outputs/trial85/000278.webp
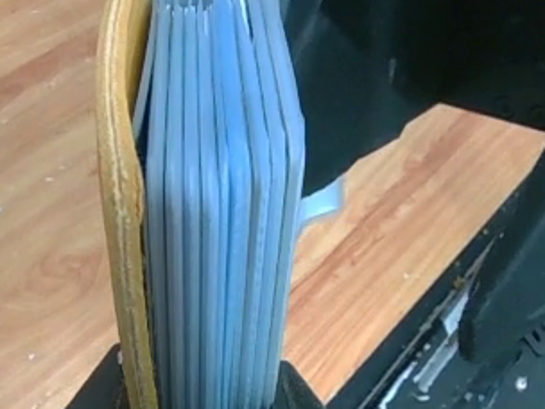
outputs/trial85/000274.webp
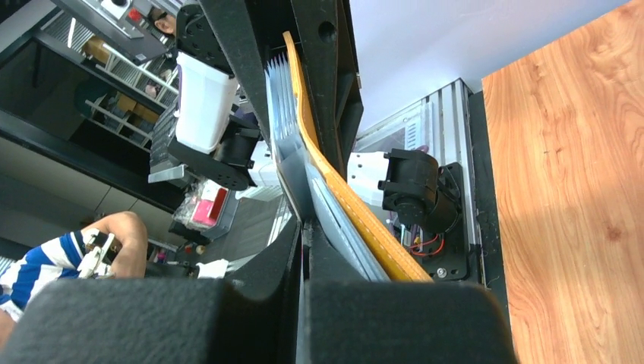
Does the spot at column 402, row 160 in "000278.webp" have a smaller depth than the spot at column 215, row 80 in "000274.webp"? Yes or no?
no

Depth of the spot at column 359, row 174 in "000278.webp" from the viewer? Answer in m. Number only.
0.560

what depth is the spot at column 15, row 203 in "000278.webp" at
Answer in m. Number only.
0.411

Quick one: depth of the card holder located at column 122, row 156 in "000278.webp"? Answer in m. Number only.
0.088

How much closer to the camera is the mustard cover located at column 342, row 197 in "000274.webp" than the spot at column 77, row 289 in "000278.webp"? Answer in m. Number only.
0.318

